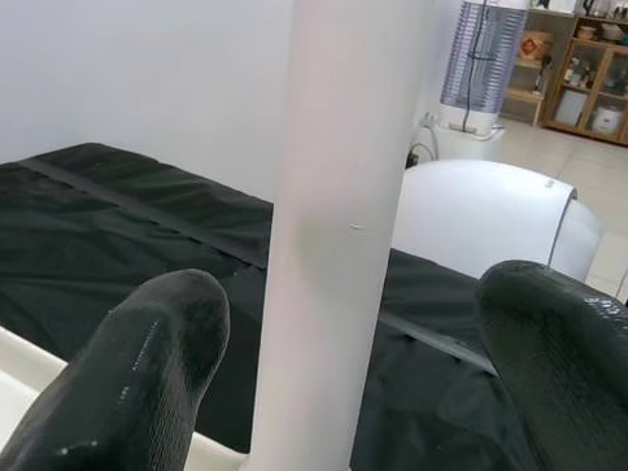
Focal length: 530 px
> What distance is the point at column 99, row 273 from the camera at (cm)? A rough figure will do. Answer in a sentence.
The z-distance from the camera to the point at column 99, row 273 is 36 centimetres.
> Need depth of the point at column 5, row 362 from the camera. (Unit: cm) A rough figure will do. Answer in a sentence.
The distance between the lens and the point at column 5, row 362 is 26 centimetres.
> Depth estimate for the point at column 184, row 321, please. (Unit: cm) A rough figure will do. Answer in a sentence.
The point at column 184, row 321 has a depth from the camera of 8 centimetres.
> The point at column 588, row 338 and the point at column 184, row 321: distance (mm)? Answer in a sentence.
The real-world distance between the point at column 588, row 338 and the point at column 184, row 321 is approximately 56 millimetres.
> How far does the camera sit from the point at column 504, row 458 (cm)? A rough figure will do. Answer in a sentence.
The z-distance from the camera to the point at column 504, row 458 is 25 centimetres.
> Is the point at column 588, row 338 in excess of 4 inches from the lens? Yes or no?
no
